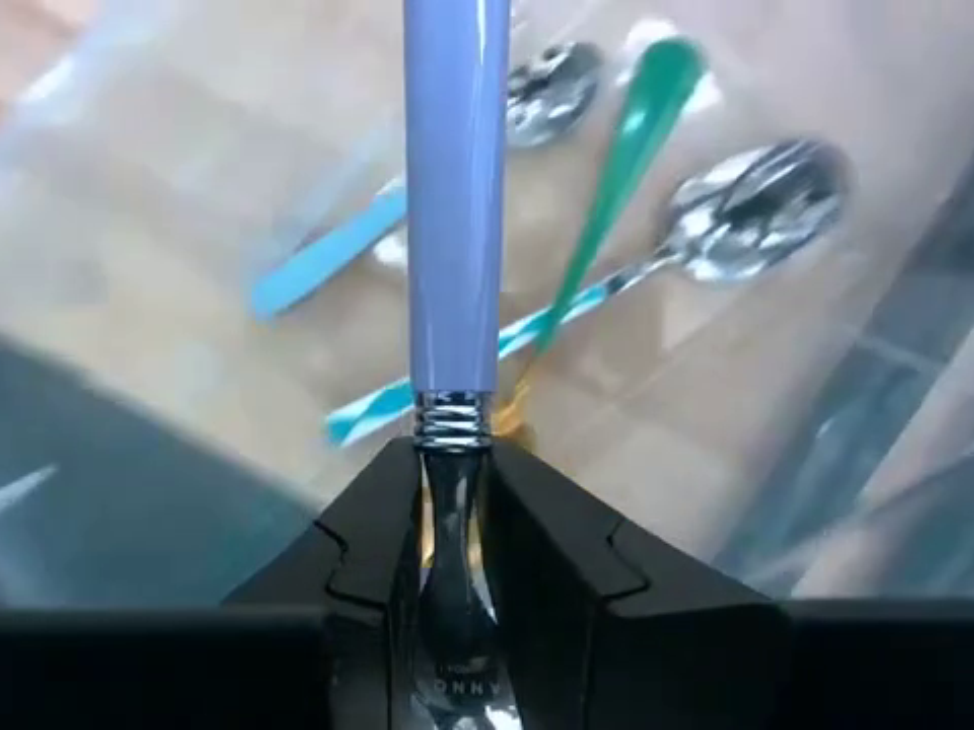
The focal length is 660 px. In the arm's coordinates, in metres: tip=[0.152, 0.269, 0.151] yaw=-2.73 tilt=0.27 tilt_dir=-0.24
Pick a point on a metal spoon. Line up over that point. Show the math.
Metal spoon: pixel (763, 201)
Where the gripper would land: (464, 474)
Error right in the picture ≈ 0.088 m
Error up in the picture ≈ 0.051 m
Picture right, in the arm's axes = (cos(yaw), sin(yaw)) = (cos(-2.73), sin(-2.73)) = (-0.916, -0.400)
Picture up, in the arm's axes = (-sin(yaw), cos(yaw)) = (0.400, -0.916)
Move = error right × picture right + error up × picture up = 0.088 × (-0.916, -0.400) + 0.051 × (0.400, -0.916) = (-0.060, -0.082) m
New position = tip + move = (0.152, 0.269) + (-0.060, -0.082) = (0.092, 0.187) m
Length of the move = √((-0.060)² + (-0.082)²) = 0.102 m
Lined up before moving (within 0.02 m)? 0.102 ≥ 0.02, so no
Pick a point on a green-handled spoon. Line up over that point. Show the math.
Green-handled spoon: pixel (670, 67)
Where the gripper would land: (464, 474)
Error right in the picture ≈ 0.052 m
Error up in the picture ≈ 0.099 m
Picture right, in the arm's axes = (cos(yaw), sin(yaw)) = (cos(-2.73), sin(-2.73)) = (-0.916, -0.400)
Picture up, in the arm's axes = (-sin(yaw), cos(yaw)) = (0.400, -0.916)
Move = error right × picture right + error up × picture up = 0.052 × (-0.916, -0.400) + 0.099 × (0.400, -0.916) = (-0.008, -0.111) m
New position = tip + move = (0.152, 0.269) + (-0.008, -0.111) = (0.144, 0.158) m
Length of the move = √((-0.008)² + (-0.111)²) = 0.111 m
Lined up before moving (within 0.02 m)? 0.111 ≥ 0.02, so no
